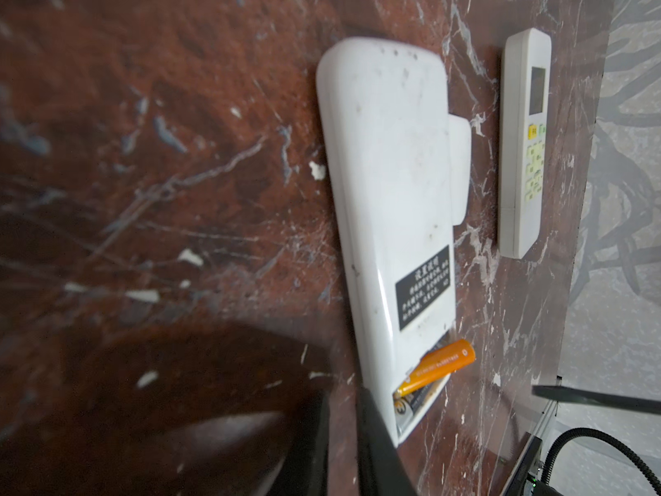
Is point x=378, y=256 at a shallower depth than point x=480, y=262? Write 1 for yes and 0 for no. 1
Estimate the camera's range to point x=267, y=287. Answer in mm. 79
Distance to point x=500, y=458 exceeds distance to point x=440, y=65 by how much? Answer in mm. 198
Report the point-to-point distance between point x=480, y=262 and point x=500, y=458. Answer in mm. 240
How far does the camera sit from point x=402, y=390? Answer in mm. 105
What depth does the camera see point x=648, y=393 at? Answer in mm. 474
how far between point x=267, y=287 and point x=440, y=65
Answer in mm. 87
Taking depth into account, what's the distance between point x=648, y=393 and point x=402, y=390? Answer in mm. 685
